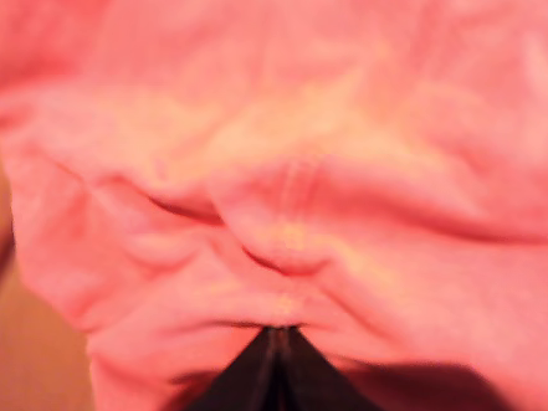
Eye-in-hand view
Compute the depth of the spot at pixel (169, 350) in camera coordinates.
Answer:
0.135 m
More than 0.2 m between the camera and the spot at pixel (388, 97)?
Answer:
no
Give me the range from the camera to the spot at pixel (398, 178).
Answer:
0.126 m
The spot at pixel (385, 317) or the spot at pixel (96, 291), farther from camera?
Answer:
the spot at pixel (96, 291)
